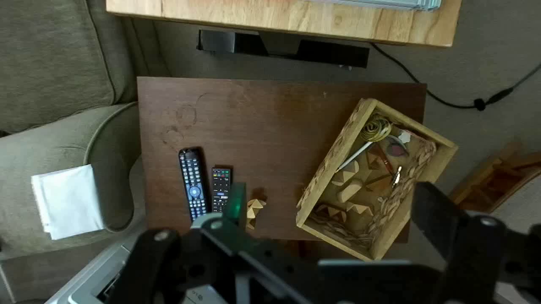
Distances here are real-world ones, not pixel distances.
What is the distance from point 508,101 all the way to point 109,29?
1.410m

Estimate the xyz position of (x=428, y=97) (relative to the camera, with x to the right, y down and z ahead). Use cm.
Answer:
(61.0, -22.4, 120.9)

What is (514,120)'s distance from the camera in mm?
1202

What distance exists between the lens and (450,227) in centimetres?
12.7

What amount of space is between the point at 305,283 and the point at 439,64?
4.330 feet

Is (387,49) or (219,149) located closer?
(219,149)

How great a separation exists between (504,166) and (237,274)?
1.267 meters

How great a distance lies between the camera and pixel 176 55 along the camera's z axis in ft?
4.132

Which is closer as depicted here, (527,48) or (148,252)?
(148,252)

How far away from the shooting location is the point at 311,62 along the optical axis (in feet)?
4.029

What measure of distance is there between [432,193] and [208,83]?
0.630 metres

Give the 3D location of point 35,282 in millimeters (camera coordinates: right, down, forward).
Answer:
(-1164, 628, 1523)

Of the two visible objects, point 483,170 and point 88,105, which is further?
point 483,170

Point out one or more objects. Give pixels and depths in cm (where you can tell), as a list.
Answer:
- white stick (355, 155)
- brown woven basket (326, 183): 64.9 cm
- yellow coil (375, 128): 66.3 cm

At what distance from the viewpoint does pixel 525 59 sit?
1.155 meters

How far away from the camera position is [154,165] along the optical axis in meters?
0.759

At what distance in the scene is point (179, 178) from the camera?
0.761 meters

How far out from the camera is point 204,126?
0.729 meters
